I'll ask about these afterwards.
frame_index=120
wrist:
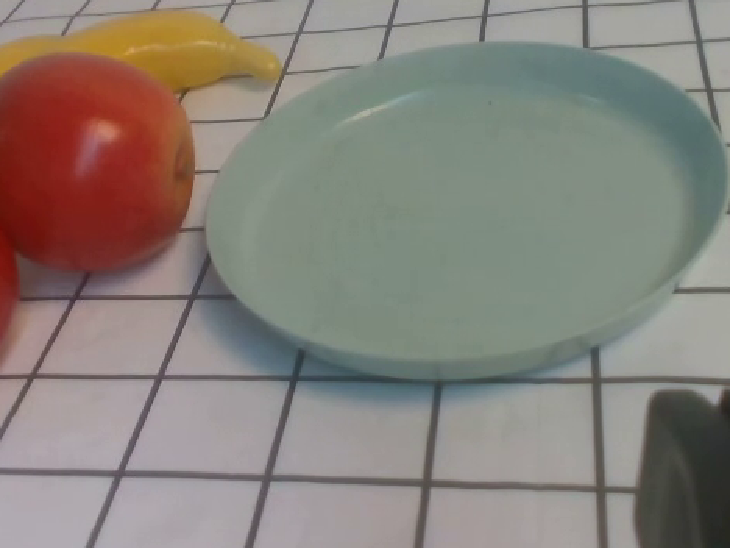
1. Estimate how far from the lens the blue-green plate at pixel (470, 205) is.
It's about 36.8 cm away.
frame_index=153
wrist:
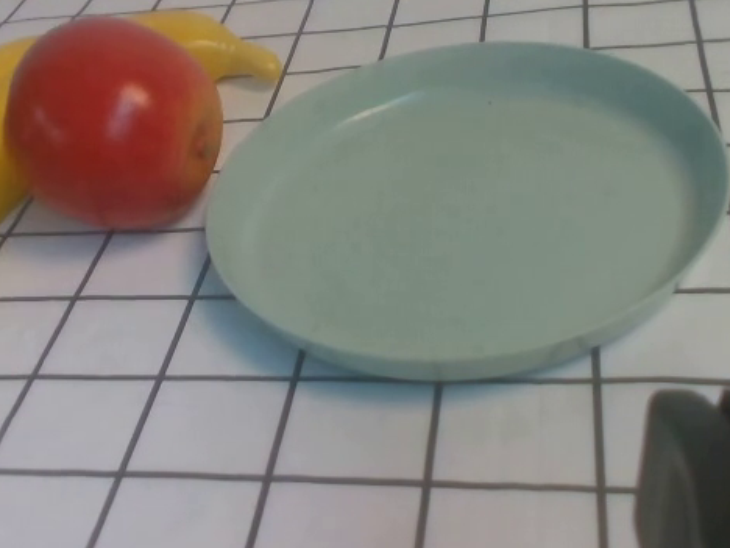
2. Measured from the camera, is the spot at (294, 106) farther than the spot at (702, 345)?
Yes.
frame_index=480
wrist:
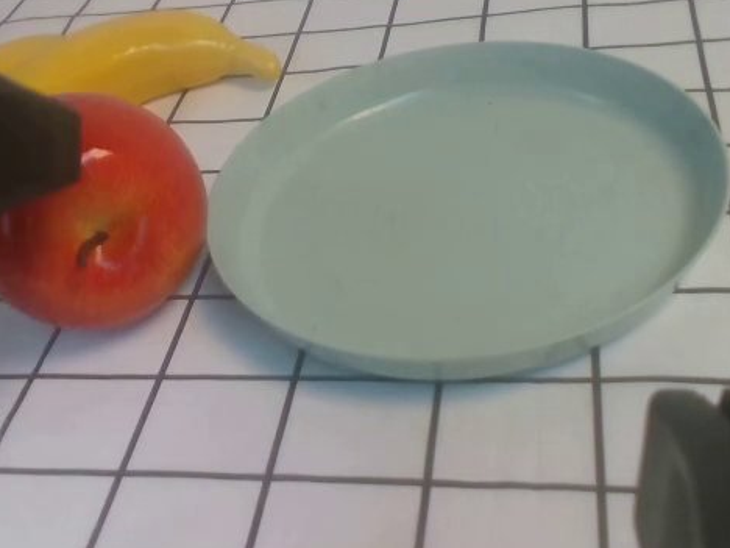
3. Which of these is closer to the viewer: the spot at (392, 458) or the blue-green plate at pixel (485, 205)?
Looks like the spot at (392, 458).
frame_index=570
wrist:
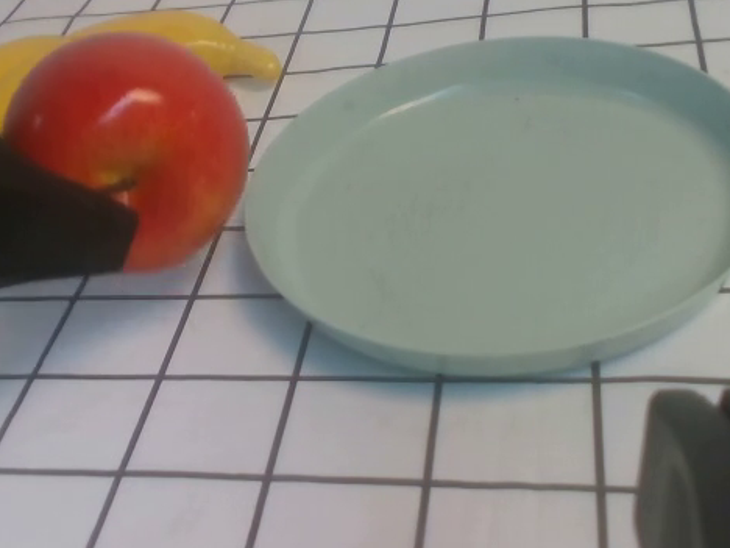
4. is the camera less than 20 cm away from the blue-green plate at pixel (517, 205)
No.
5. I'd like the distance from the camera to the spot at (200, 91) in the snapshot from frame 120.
It's 48.2 cm away.
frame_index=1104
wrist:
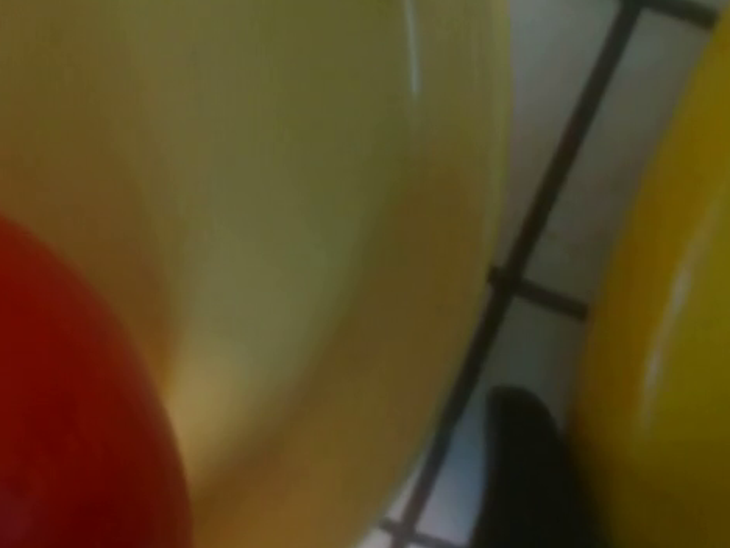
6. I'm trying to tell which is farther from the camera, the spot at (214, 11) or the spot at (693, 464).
The spot at (214, 11), it's more distant.
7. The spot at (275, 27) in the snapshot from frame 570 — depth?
I'd say 52.7 cm.
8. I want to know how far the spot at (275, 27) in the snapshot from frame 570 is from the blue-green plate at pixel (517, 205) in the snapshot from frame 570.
Around 22.5 cm.
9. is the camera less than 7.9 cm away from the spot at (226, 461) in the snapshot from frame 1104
No.
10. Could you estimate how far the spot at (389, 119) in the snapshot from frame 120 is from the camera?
Maybe 41.7 cm.
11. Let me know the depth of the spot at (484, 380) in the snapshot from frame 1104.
Around 13.2 cm.
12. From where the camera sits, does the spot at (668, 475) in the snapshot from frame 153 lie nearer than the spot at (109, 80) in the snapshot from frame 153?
Yes.
